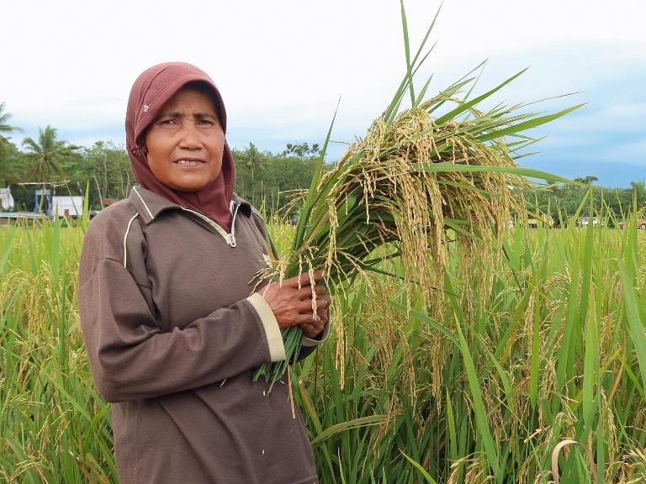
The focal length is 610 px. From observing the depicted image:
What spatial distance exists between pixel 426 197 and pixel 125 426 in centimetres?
106

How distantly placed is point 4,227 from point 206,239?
531cm

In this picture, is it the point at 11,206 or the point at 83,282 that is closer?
the point at 83,282

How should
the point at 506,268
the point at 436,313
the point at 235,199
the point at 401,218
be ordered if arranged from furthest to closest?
1. the point at 506,268
2. the point at 235,199
3. the point at 436,313
4. the point at 401,218

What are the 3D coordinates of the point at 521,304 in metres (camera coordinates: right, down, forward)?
(0.62, 0.20, 1.85)

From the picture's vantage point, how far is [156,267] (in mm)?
1766

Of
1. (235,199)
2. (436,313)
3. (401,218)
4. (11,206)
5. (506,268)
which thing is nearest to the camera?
(401,218)

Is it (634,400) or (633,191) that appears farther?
(633,191)

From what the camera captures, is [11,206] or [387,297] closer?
[387,297]

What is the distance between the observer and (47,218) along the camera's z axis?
4.81 m

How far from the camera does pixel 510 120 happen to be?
5.05ft

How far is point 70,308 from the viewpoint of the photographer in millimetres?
3193

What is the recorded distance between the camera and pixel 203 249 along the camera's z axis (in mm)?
1833

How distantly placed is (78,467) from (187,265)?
3.81 ft

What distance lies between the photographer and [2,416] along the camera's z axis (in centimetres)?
279

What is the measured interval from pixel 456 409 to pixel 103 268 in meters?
1.17

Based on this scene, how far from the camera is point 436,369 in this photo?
176 centimetres

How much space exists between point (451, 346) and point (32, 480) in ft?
5.54

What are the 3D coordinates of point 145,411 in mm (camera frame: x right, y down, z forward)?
(-484, 467, 1736)

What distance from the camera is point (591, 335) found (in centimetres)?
149

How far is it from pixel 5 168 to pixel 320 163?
8074cm

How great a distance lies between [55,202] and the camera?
163 inches

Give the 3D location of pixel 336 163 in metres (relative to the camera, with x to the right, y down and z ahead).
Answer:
(0.04, -0.21, 1.61)
